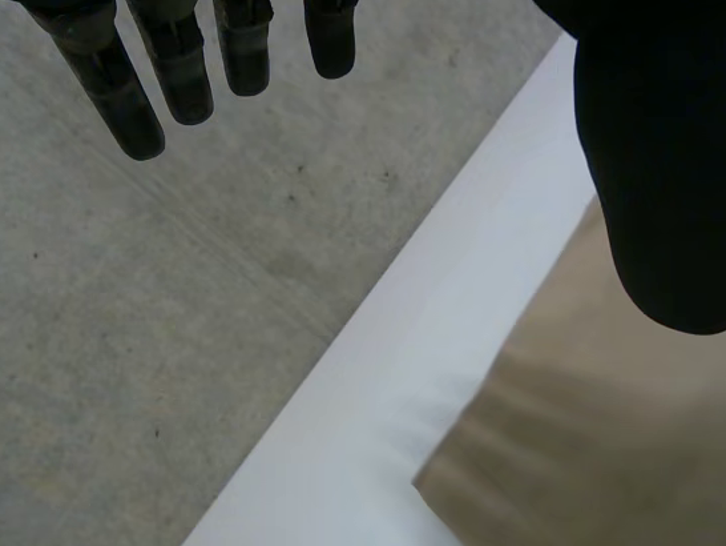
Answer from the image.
- Depth to pixel column 246, row 195, please.
- 62.3 centimeters
- Depth to pixel column 185, row 164, please.
- 59.8 centimeters
- Depth to pixel column 181, row 290, please.
- 58.8 centimeters
- Depth to pixel column 459, row 9, please.
- 75.6 centimeters
- Depth to pixel column 439, row 336, please.
- 42.8 centimeters
